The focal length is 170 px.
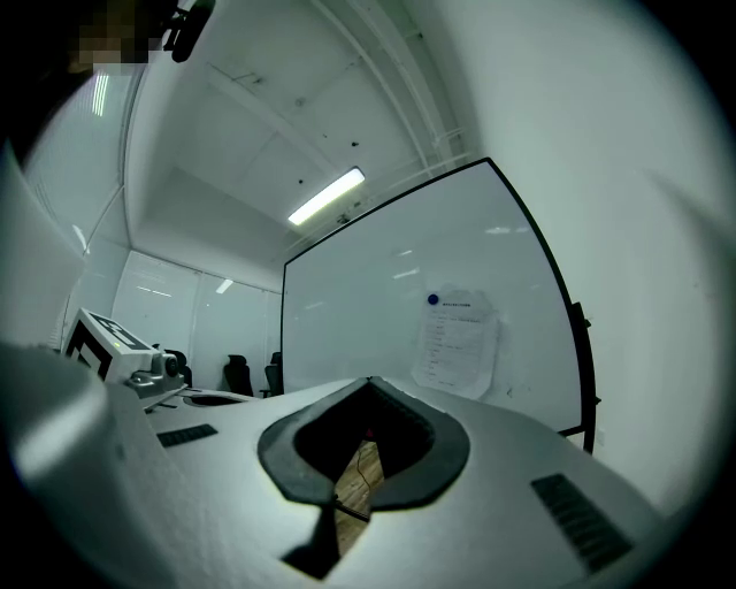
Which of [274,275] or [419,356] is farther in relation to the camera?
[274,275]

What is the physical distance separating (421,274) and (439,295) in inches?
3.62

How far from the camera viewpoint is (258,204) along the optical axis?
2796mm

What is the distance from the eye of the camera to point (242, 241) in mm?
2807

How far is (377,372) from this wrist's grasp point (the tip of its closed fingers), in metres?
0.485

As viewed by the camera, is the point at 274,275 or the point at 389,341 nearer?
the point at 389,341

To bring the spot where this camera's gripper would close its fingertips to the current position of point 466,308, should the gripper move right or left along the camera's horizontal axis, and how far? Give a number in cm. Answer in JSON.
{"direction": "right", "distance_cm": 27.3}

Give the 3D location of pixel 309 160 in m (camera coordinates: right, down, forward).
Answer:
(-0.894, -1.981, 2.168)

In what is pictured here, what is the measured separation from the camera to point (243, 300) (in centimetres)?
262.4

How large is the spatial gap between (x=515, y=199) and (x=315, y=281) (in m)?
0.876

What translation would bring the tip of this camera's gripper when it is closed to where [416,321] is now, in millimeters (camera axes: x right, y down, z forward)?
(151, 36, 409)

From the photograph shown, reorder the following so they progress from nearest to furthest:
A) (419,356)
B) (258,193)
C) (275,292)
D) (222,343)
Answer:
(419,356) < (222,343) < (258,193) < (275,292)

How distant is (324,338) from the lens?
2.343 ft

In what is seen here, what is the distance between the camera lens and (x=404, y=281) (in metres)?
0.573

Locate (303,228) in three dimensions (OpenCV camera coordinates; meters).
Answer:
(-1.475, -1.421, 3.592)

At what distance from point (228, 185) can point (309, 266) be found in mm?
3059

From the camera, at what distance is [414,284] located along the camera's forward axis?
54.8cm

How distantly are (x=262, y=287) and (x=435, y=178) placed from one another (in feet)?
10.947

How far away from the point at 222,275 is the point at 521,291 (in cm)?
350.1

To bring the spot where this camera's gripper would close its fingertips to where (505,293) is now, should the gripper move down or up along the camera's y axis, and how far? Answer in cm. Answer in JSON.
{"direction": "up", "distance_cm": 4.9}

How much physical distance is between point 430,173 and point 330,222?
2088 millimetres

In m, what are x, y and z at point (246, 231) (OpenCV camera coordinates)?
(-2.407, -1.188, 2.895)

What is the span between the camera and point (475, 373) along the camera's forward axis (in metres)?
0.384

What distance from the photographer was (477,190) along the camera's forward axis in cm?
48.9

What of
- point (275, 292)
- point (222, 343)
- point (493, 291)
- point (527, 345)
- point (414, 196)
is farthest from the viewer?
point (275, 292)

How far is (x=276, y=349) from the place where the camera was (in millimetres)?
2892

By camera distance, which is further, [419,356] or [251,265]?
[251,265]
